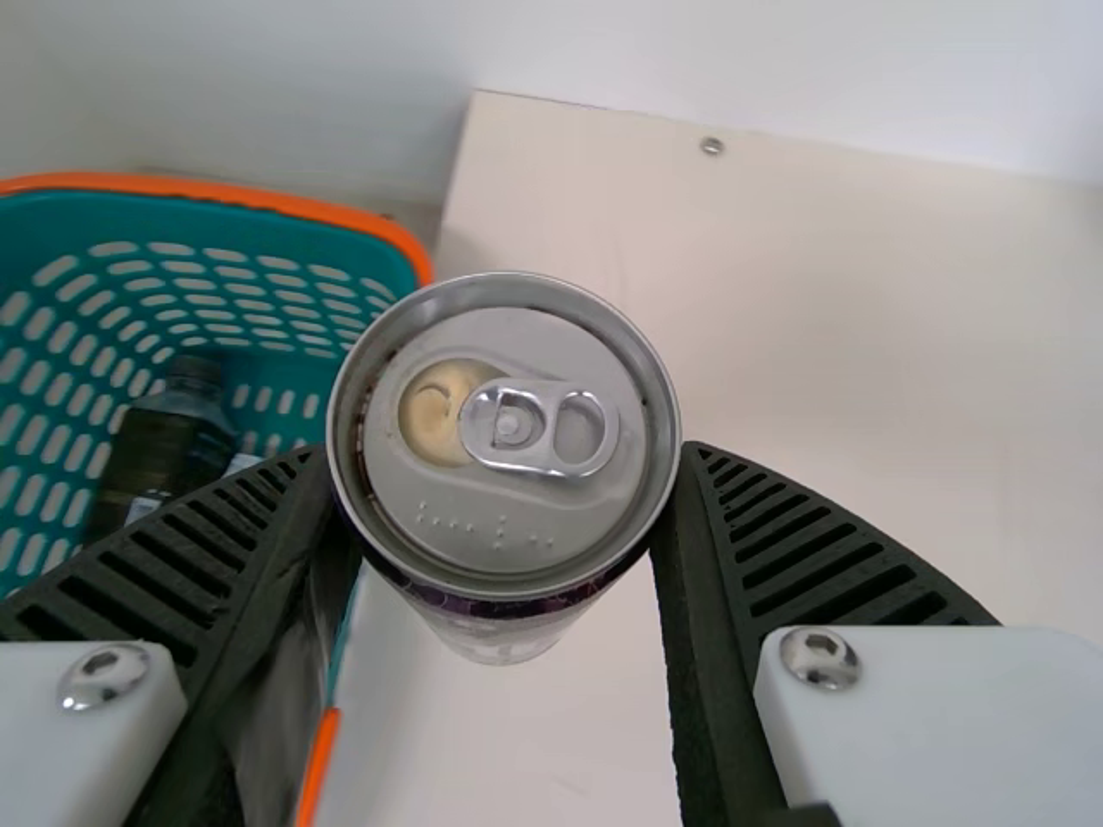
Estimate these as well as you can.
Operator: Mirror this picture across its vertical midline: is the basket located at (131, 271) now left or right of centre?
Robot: Right.
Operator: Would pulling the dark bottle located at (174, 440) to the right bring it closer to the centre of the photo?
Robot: Yes.
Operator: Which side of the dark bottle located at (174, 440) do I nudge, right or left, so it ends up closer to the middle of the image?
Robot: Left.
